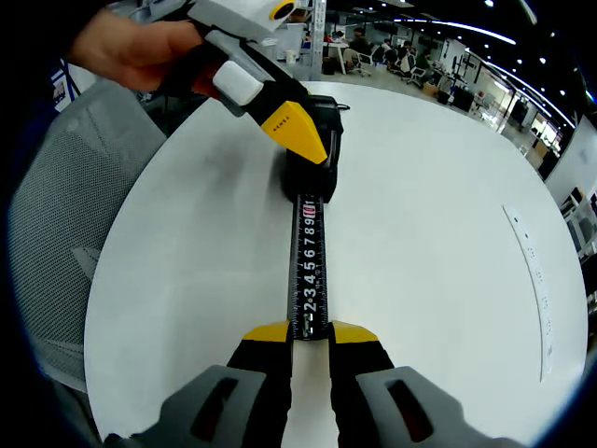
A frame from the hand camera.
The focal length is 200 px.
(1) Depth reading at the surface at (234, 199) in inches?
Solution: Its depth is about 7.5 inches.
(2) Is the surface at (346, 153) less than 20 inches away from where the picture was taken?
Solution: Yes
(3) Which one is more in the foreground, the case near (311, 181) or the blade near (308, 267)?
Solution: The blade is nearer.
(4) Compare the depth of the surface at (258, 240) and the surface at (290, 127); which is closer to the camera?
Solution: The surface at (290, 127) is closer.
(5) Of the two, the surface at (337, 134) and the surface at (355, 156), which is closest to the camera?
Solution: It's the surface at (337, 134).
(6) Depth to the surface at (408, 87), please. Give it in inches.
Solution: Estimated at 121.1 inches.
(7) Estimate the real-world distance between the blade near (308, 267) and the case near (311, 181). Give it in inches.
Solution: Around 3.0 inches, point to point.
